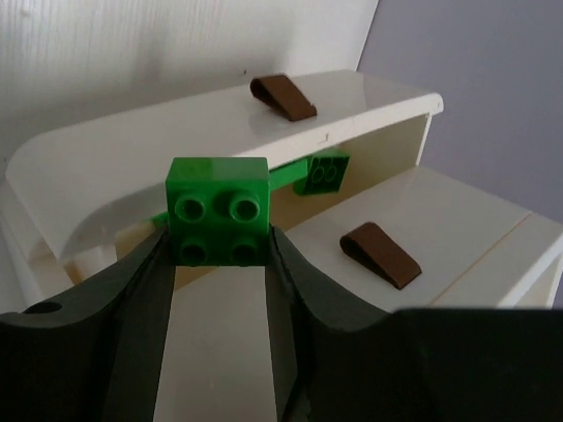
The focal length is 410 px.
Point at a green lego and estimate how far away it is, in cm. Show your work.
Position in the image: (218, 197)
Edges: (217, 158), (217, 265)
Apparent size = 265 - 158 = 107 px
True size ≈ 3.7 cm
Depth = focal length * true size / apparent size = 410 * 3.7 / 107 = 14.2 cm
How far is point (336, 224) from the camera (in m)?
0.225
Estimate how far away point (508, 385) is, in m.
0.030
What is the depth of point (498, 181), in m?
0.372
